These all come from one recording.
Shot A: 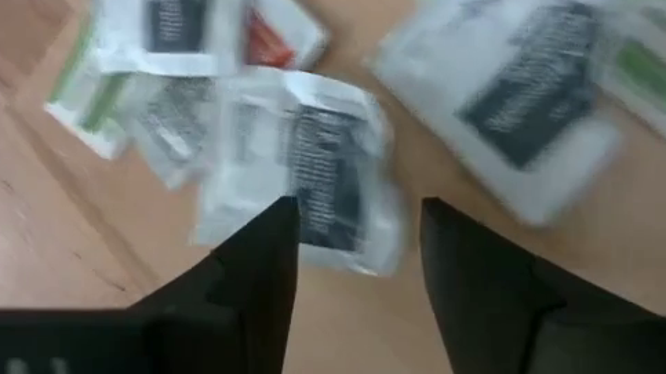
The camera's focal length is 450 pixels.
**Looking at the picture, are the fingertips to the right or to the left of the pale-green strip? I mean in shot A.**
Left

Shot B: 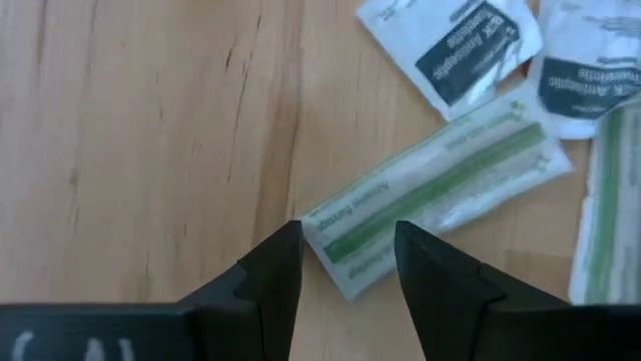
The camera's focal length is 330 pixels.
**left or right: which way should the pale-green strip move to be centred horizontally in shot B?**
Left

